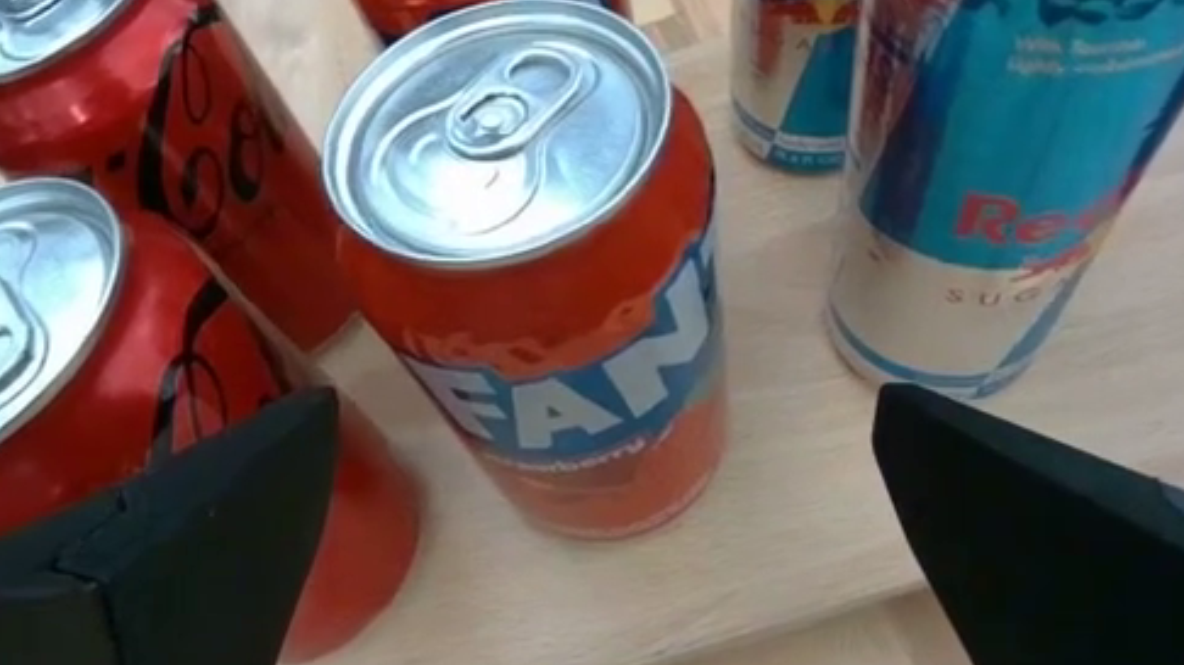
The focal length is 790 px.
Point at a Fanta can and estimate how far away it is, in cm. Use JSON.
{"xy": [529, 252], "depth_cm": 11.1}
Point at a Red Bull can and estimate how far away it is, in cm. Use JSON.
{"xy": [1048, 103], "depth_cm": 11.6}
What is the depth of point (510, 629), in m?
0.200
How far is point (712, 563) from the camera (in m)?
0.198
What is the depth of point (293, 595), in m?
0.092
